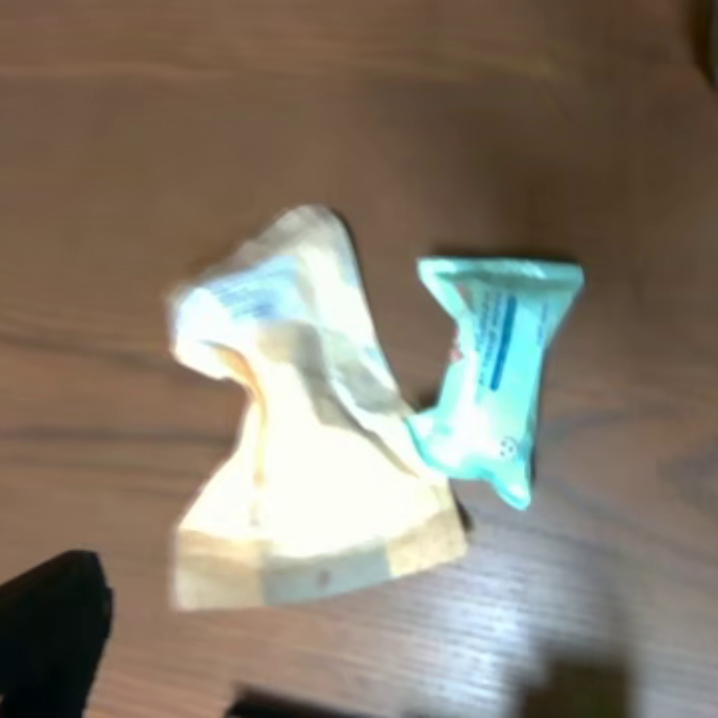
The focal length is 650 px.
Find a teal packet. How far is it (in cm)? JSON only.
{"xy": [505, 298], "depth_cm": 33.4}
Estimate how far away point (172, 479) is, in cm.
41.3
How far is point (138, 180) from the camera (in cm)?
43.0
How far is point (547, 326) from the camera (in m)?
0.345
